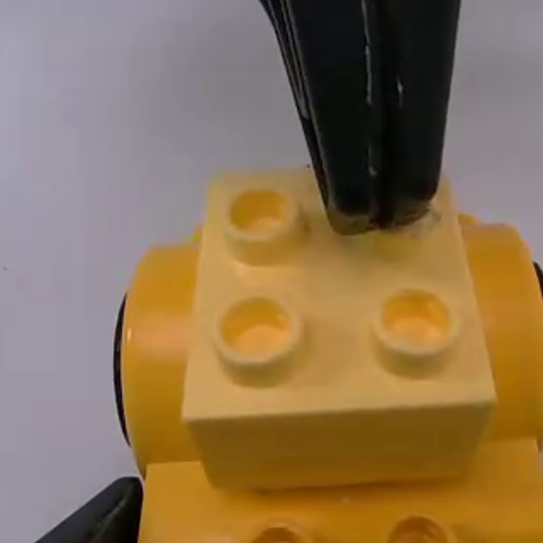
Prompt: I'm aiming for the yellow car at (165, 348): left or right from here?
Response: left

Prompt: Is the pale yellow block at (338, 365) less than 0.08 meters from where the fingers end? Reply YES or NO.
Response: YES

